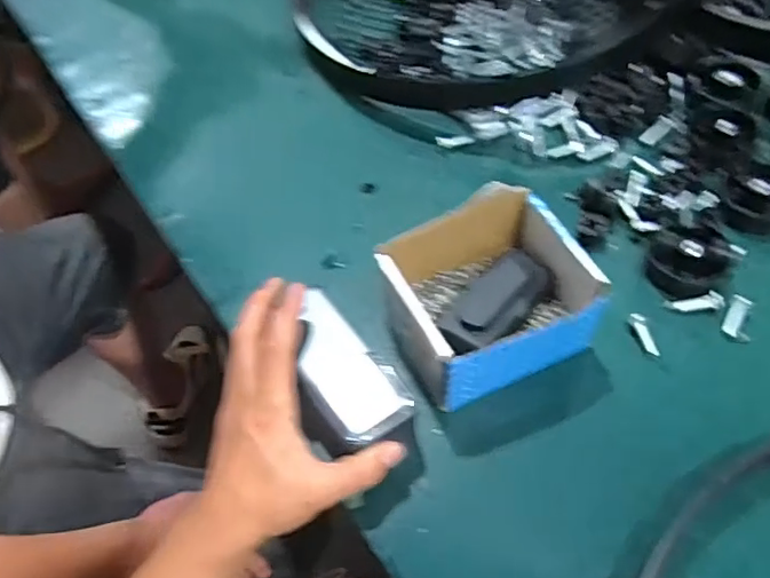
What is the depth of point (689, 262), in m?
0.51
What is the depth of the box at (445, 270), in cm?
48.3
